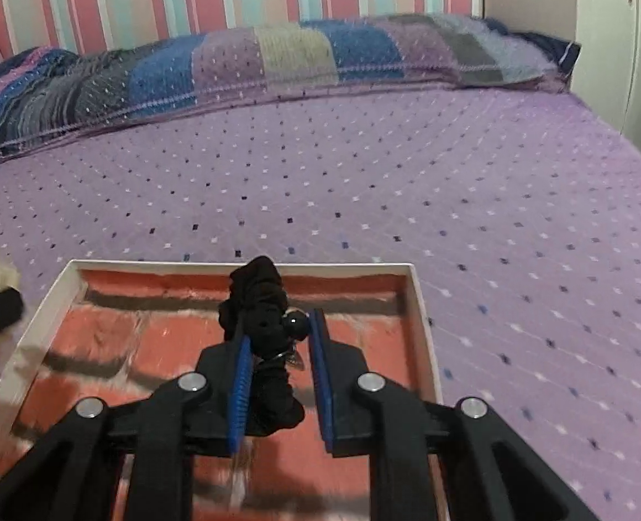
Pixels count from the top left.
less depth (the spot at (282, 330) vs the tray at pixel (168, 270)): The spot at (282, 330)
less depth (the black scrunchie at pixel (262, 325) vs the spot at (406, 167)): The black scrunchie at pixel (262, 325)
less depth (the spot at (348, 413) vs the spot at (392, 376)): The spot at (348, 413)
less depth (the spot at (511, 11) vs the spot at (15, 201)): The spot at (15, 201)
